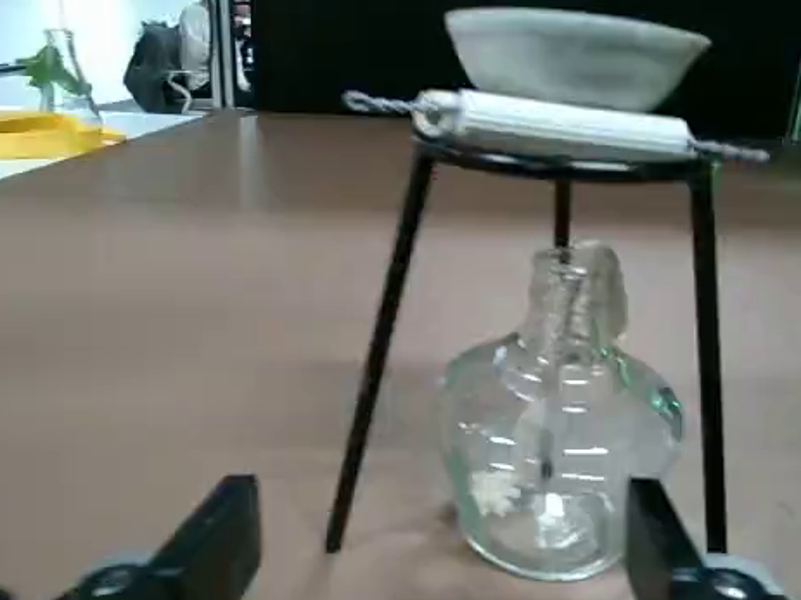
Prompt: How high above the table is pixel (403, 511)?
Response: About 0.000 meters

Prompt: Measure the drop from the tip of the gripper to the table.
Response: About 0.051 meters

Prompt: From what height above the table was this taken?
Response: About 0.150 meters

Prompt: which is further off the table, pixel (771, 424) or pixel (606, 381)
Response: Pixel (606, 381)

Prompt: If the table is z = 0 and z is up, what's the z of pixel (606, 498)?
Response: About 0.033 meters

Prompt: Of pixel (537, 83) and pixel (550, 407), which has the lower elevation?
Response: Pixel (550, 407)

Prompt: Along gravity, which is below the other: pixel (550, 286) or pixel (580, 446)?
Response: Pixel (580, 446)

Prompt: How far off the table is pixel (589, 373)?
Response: About 0.067 meters

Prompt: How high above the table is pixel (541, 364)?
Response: About 0.068 meters

